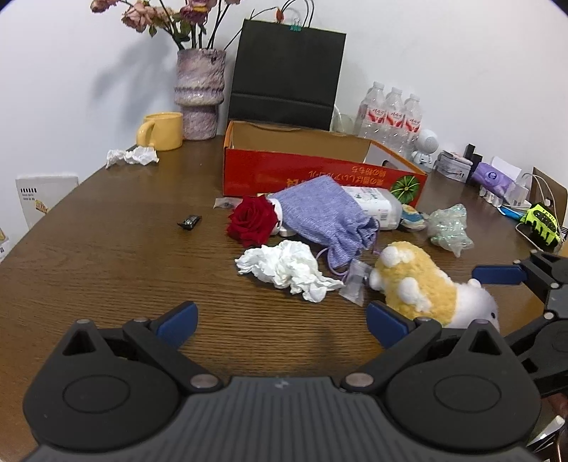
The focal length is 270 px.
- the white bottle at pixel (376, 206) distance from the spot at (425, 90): 64.6 cm
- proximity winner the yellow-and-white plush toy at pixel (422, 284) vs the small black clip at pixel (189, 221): the yellow-and-white plush toy
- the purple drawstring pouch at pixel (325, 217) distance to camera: 27.8 cm
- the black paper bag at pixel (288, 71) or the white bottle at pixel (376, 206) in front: the white bottle
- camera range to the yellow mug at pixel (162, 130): 50.4 cm
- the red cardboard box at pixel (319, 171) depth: 36.2 cm
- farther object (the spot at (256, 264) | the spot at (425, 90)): the spot at (425, 90)
